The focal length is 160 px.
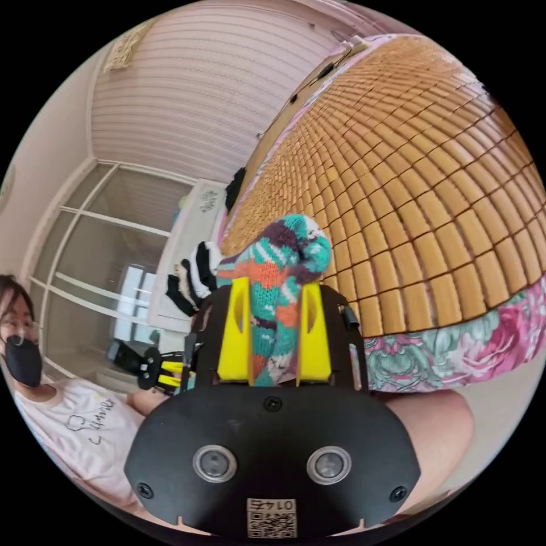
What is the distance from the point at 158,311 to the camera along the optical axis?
120.7cm

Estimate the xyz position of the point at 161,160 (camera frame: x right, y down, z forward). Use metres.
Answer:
(-1.457, -1.539, 1.423)

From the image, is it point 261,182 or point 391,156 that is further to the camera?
point 261,182

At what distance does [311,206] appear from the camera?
0.915 feet

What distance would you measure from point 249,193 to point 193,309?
2.675 feet

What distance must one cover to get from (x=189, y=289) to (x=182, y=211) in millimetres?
1173

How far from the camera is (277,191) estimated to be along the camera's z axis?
0.488 meters

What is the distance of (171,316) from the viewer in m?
1.248

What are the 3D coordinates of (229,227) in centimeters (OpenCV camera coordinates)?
(-35.7, -41.5, 122.4)

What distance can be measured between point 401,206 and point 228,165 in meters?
2.151

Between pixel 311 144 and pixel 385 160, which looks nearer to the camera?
pixel 385 160

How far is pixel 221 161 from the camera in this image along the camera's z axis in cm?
159.6

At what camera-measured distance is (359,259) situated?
16.9 centimetres

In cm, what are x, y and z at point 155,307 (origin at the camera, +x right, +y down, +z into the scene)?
(-107.0, 26.1, 120.2)

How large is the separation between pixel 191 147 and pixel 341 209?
216.1 centimetres

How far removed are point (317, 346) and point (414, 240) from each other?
5.44 inches

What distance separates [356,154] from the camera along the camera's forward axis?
19.3 cm

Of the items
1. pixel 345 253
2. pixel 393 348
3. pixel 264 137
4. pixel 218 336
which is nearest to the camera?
pixel 218 336

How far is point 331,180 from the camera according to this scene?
0.789 ft

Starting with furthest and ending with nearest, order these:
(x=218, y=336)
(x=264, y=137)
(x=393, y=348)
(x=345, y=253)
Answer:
(x=264, y=137) > (x=345, y=253) > (x=393, y=348) > (x=218, y=336)

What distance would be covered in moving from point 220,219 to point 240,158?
80.8cm

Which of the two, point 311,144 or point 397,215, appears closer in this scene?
point 397,215

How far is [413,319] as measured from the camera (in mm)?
103
